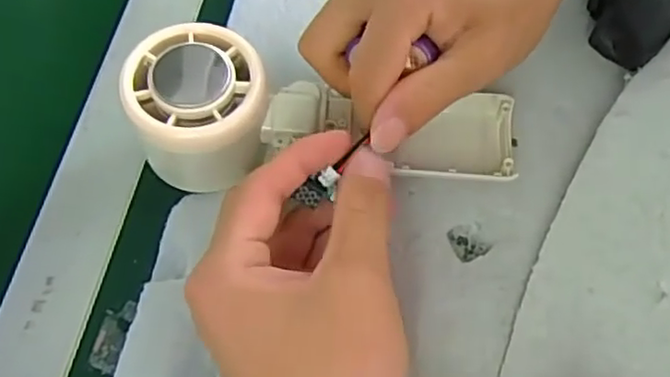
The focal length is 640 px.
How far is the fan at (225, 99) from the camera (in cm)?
28.6
